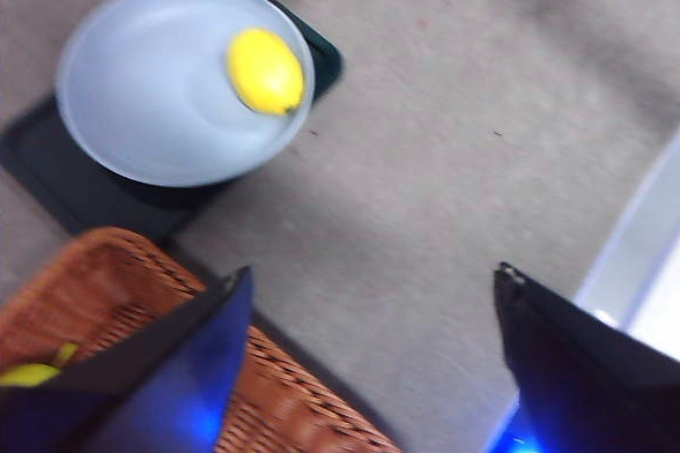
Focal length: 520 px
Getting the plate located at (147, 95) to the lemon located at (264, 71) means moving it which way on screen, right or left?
right

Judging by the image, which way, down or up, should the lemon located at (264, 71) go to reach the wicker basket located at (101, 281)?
down

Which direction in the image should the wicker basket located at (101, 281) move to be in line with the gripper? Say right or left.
right

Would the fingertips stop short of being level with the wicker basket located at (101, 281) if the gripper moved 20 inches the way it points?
nope

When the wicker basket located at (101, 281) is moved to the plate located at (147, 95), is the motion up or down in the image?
up

